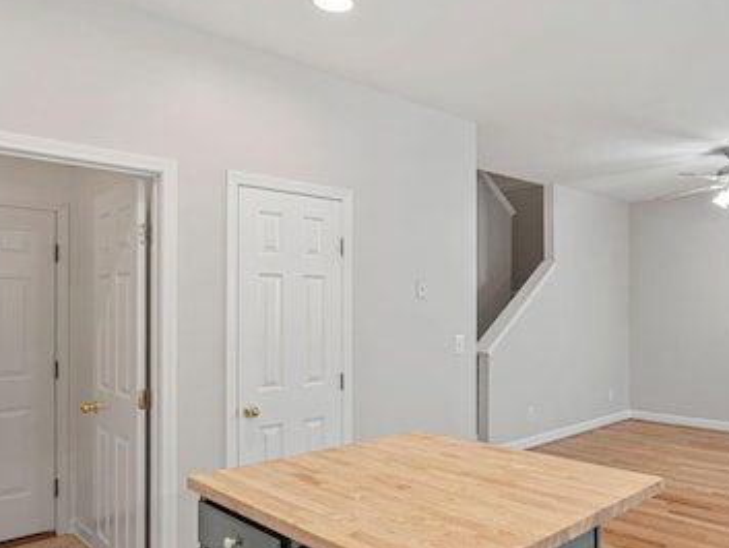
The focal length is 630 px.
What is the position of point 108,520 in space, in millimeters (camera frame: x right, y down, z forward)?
(-1231, 1222, 3369)

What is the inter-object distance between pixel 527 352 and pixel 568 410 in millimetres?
957

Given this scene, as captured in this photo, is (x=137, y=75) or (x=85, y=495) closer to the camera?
(x=137, y=75)

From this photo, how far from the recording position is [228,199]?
314cm

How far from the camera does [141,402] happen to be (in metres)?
3.03

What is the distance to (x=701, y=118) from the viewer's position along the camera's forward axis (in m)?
3.92

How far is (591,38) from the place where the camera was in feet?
9.45

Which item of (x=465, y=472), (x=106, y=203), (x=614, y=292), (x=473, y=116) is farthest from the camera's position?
(x=614, y=292)

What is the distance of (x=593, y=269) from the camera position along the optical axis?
682 cm

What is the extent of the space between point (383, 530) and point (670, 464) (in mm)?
4692

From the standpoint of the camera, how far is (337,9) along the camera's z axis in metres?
2.79

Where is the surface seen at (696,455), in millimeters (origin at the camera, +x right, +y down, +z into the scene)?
(3082, 1689, 5380)

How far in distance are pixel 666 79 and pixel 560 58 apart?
0.68m

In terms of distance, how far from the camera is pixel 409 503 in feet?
5.41

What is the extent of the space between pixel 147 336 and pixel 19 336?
5.16ft

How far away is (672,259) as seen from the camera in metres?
6.87

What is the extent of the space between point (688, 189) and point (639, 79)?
141 inches

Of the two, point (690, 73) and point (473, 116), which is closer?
point (690, 73)

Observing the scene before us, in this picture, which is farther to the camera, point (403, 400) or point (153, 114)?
point (403, 400)

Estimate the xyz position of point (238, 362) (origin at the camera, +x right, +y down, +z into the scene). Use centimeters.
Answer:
(-57, 43, 314)

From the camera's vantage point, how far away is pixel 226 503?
1.82 m

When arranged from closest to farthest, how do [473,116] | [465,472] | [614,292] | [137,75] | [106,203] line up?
[465,472] → [137,75] → [106,203] → [473,116] → [614,292]

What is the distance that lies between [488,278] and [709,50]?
4.75m
